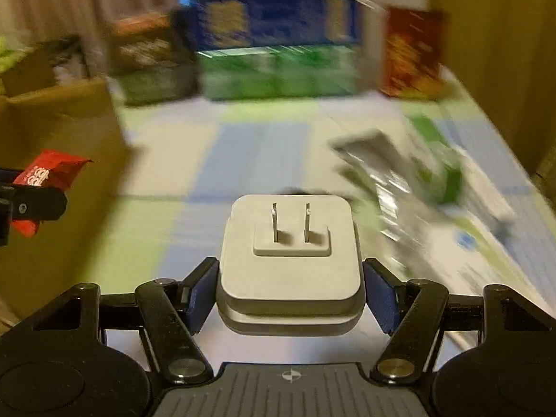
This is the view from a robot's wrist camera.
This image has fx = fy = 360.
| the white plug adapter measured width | 5.2 centimetres |
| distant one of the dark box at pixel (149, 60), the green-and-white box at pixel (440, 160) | The dark box |
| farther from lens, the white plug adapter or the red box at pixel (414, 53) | The red box |
